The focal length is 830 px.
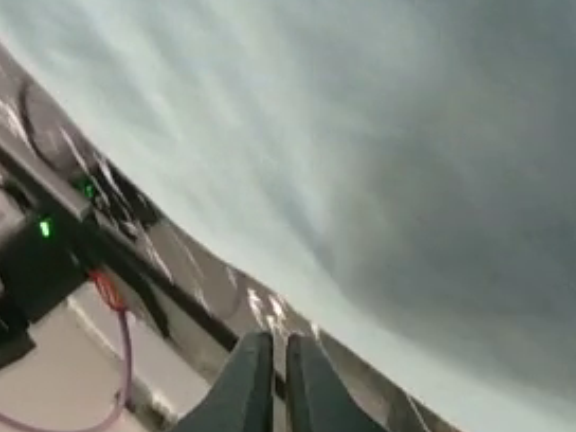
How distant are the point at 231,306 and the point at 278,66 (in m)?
0.256

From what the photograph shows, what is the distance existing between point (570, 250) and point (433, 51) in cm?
3.3

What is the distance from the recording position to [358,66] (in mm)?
128

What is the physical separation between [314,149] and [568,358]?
0.057 m

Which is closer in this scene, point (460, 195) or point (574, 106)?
point (574, 106)

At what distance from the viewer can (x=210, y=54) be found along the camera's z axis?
0.166 meters

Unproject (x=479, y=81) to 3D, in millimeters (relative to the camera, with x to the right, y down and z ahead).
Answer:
(25, -18, 110)

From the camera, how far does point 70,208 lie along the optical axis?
55.9 centimetres

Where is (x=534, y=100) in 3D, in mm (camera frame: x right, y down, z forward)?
(31, -15, 105)

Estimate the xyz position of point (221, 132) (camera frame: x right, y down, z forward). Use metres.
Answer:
(-0.014, -0.018, 0.179)

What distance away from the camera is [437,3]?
109 mm

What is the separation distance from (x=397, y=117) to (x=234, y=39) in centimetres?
4.2

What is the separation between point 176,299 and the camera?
0.502 meters

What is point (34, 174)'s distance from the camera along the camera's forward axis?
584 millimetres

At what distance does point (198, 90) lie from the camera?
179 millimetres

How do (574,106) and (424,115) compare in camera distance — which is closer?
(574,106)

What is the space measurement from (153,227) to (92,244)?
15.6 cm

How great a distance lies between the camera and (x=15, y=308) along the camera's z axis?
0.553 m

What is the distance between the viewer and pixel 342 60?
131 mm

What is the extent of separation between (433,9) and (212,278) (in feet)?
0.942
